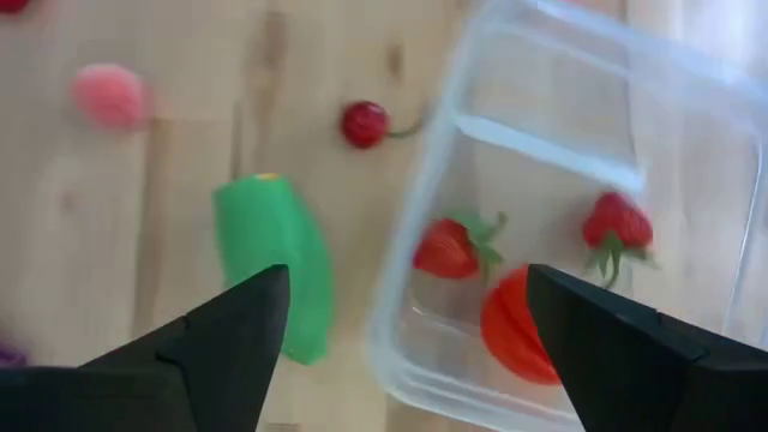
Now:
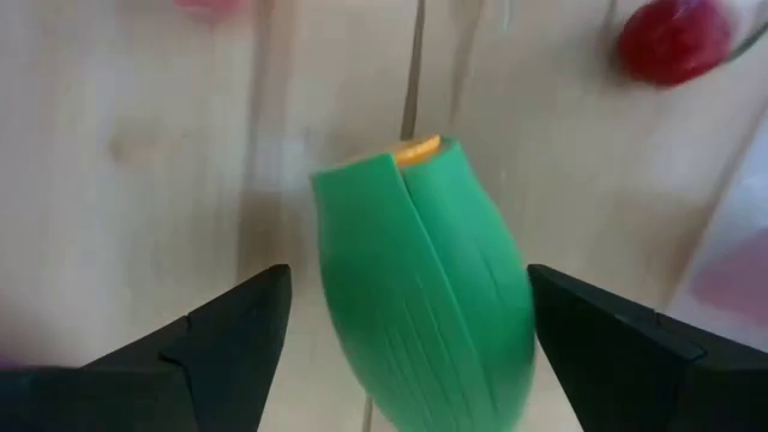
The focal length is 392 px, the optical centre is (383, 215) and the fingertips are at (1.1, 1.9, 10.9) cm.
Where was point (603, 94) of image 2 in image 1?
[337, 155]
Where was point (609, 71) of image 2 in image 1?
[338, 143]
